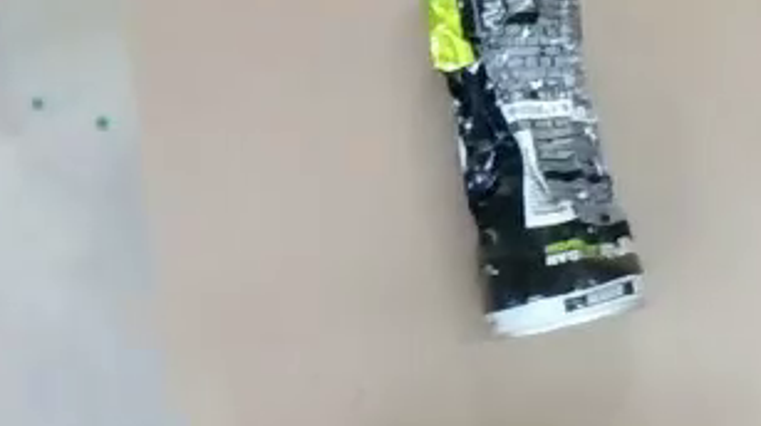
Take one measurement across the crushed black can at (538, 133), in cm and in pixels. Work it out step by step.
True size ≈ 4.8 cm
Opposite edges: (458, 152), (596, 121)
Size in pixels = sqrt((596 - 458)^2 + (152 - 121)^2) = 141 px
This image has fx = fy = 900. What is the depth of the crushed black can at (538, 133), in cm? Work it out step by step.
Distance = focal length * true size / size in pixels = 900 * 4.8 / 141 = 30.6 cm
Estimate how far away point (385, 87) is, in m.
0.346
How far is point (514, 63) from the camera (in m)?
0.291
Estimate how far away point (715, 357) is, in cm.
32.3
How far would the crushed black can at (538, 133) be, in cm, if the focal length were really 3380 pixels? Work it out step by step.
Distance = focal length * true size / size in pixels = 3380 * 4.8 / 141 = 115.1 cm
